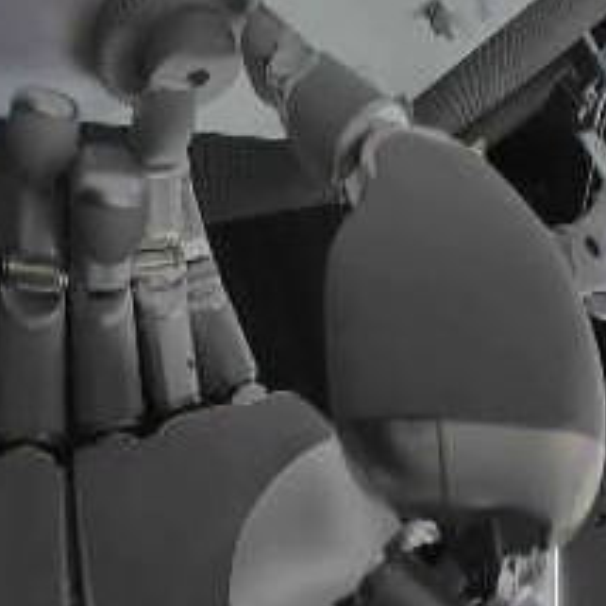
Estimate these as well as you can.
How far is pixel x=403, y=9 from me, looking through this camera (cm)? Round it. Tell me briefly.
18 centimetres.

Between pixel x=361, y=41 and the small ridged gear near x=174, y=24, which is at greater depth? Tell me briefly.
That's pixel x=361, y=41.

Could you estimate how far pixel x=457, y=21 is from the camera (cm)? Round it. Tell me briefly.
22 centimetres from the camera.

